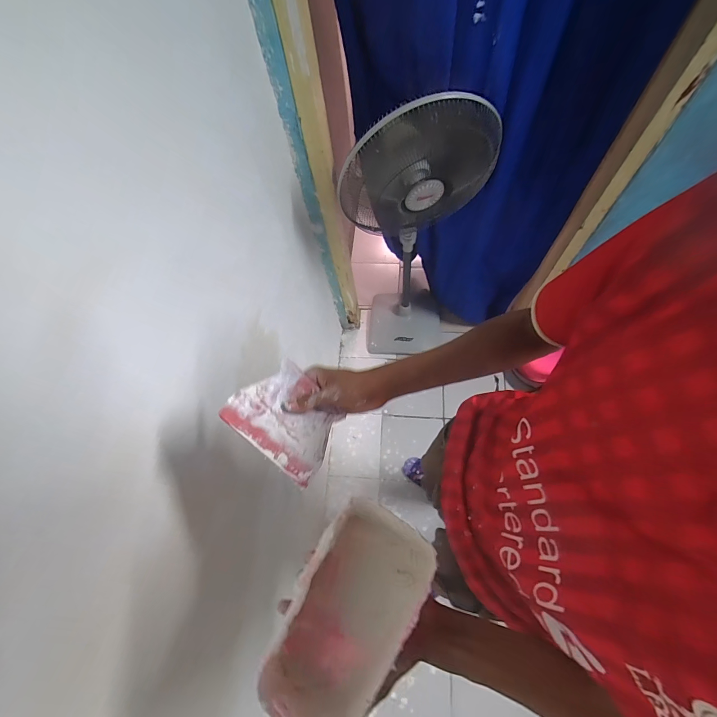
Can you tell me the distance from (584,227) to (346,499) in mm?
1482

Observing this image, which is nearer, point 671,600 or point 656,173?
point 671,600

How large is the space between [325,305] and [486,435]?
1.435 m

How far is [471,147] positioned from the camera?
878mm

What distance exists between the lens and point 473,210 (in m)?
1.406

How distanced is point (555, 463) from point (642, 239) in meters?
0.187

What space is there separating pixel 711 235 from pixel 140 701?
128.4cm

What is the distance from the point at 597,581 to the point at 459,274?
1.780m

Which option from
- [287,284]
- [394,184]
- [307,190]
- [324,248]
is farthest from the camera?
[287,284]

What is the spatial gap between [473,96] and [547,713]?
105.7 centimetres

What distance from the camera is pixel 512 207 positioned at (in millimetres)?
1466

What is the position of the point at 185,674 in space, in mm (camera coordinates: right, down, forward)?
(-437, 797, 840)

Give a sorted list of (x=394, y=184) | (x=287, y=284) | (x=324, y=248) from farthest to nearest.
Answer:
(x=287, y=284) → (x=324, y=248) → (x=394, y=184)

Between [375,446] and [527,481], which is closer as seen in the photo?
[527,481]

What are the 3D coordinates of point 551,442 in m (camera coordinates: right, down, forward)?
(0.173, 0.076, 0.300)

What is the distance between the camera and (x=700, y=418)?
0.187 meters

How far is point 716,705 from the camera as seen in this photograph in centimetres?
16.4

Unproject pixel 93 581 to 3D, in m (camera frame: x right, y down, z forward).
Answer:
(-0.668, 0.563, 0.841)

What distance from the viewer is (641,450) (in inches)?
8.48

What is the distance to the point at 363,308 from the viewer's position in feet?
6.919

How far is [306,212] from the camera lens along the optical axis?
3.963 ft

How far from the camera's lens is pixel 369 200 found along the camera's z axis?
3.307ft

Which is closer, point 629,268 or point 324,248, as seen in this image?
point 629,268
